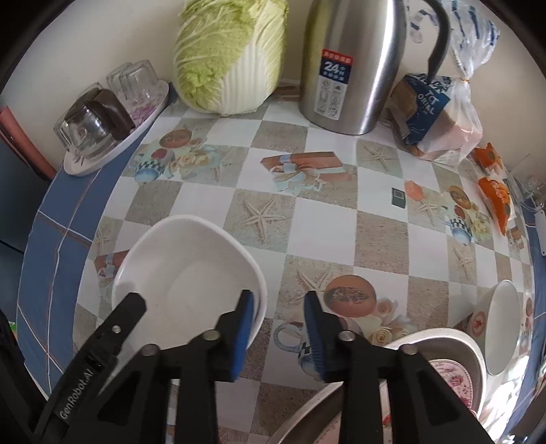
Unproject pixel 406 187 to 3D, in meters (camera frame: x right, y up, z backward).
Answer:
(0.166, 0.068, -0.225)

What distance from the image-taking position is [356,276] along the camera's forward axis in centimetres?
19.1

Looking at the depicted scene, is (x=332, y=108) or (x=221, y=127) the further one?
(x=221, y=127)

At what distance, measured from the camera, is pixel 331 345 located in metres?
0.07

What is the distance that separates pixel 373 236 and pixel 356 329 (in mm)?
96

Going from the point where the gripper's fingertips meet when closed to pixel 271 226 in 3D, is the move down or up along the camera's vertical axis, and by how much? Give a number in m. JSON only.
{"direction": "up", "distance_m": 0.051}

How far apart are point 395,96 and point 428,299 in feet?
0.94

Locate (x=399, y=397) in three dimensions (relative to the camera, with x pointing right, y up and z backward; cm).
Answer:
(4.4, -5.6, -5.0)

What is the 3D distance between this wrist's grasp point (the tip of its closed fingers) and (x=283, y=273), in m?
0.06

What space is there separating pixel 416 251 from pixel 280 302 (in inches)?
6.29

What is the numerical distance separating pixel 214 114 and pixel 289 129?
12.0cm

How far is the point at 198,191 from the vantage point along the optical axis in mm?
220

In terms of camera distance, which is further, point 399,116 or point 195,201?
point 399,116

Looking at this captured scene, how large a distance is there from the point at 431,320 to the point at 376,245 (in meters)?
0.11

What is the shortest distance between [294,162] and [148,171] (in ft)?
0.63

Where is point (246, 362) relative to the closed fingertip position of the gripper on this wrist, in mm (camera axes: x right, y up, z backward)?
(-28, -73, -35)

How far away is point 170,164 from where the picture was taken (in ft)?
0.77

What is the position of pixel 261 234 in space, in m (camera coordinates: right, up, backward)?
(-0.015, 0.006, -0.204)

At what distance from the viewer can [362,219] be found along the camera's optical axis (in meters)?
0.21

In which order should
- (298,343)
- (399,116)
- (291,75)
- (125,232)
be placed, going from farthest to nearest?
(291,75)
(399,116)
(125,232)
(298,343)

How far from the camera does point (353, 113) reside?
22.2 cm

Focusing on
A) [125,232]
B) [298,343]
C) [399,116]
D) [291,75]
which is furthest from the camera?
[291,75]

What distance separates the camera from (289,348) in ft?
0.56

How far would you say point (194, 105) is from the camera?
0.23 meters

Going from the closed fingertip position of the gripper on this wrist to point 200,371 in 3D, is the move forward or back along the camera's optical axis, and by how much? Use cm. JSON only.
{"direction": "back", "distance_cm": 7.1}

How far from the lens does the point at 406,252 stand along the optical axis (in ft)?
0.65

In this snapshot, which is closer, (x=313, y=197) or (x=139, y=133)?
(x=313, y=197)
